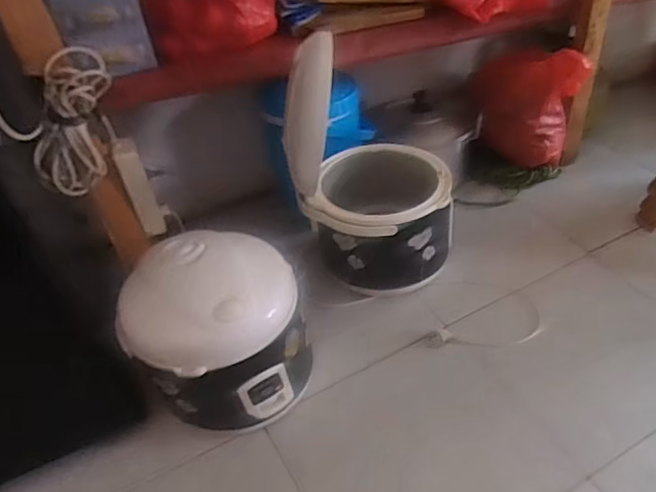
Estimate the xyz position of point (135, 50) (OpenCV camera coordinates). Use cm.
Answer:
(-30.8, -31.6, 105.4)

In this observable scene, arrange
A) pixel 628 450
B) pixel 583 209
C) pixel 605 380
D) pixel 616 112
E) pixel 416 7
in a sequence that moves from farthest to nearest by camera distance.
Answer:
pixel 616 112, pixel 583 209, pixel 416 7, pixel 605 380, pixel 628 450

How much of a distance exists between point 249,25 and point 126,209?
0.379m

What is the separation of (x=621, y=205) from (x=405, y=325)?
644 mm

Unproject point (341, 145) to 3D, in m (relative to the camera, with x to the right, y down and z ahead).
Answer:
(0.037, -0.210, 1.255)

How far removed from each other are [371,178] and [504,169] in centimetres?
46.7

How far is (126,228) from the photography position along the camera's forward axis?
3.480 feet

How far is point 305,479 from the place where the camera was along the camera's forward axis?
0.893 metres

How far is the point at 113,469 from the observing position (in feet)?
2.885

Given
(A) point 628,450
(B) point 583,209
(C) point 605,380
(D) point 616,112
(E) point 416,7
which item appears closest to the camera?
(A) point 628,450

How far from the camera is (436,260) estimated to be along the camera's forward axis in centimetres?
111.2

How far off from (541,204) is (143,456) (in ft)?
3.436

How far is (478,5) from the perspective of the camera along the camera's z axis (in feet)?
3.800

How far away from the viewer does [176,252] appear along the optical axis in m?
0.921

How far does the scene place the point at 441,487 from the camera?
830 mm

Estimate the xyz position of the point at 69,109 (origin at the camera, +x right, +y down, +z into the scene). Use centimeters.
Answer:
(-35.8, -18.6, 91.0)

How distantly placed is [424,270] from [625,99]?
1.234 meters

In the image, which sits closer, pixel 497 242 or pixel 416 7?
pixel 416 7

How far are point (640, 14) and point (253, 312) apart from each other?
4.883 feet

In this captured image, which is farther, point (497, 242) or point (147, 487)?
point (497, 242)

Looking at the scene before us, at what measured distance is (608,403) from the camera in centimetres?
87.6

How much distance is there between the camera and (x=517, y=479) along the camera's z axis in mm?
820

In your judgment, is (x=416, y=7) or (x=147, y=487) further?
(x=416, y=7)
